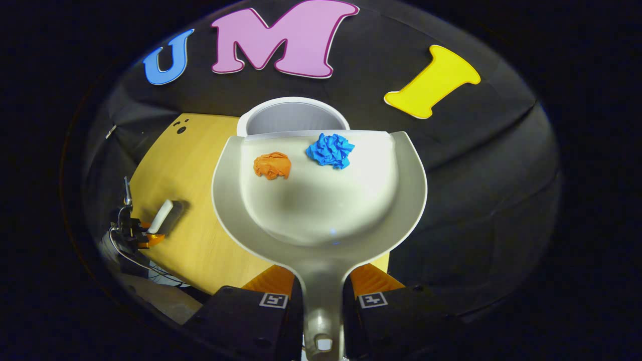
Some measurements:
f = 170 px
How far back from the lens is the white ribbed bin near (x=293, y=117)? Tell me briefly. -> The white ribbed bin near (x=293, y=117) has a depth from the camera of 375 mm.
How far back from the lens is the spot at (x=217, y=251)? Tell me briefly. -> The spot at (x=217, y=251) has a depth from the camera of 335 mm.
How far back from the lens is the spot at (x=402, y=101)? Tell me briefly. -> The spot at (x=402, y=101) has a depth from the camera of 329 mm.
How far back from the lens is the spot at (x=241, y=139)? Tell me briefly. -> The spot at (x=241, y=139) has a depth from the camera of 173 mm.
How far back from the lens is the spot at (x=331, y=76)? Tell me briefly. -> The spot at (x=331, y=76) has a depth from the camera of 310 mm.
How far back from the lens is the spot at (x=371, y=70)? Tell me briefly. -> The spot at (x=371, y=70) has a depth from the camera of 267 mm.
